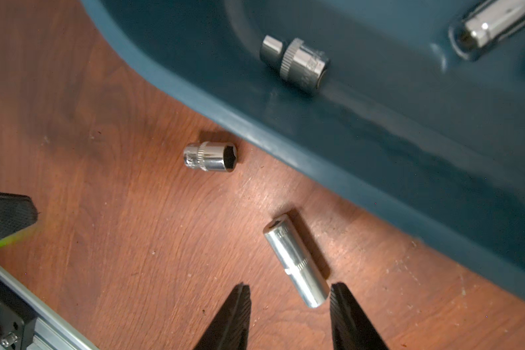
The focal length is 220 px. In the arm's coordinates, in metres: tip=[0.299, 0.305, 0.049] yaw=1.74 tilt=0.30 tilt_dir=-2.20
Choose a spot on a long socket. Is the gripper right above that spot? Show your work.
Long socket: at (295, 262)
Going straight down, the gripper lands at: (306, 261)
Gap right in the picture ≈ -0.006 m
Gap up in the picture ≈ 0.000 m
Picture right, in the arm's axes = (cos(yaw), sin(yaw)) = (cos(1.74), sin(1.74)) = (-0.168, 0.986)
Picture up, in the arm's axes = (-sin(yaw), cos(yaw)) = (-0.986, -0.168)
Move = gap right × picture right + gap up × picture up = -0.006 × (-0.168, 0.986) + 0.000 × (-0.986, -0.168) = (0.001, -0.006) m
New position = tip + move = (0.299, 0.305) + (0.001, -0.006) = (0.300, 0.299) m
Distance to move = √(0.001² + (-0.006)²) = 0.006 m
Lined up (within 0.02 m)? 0.006 < 0.02, so yes
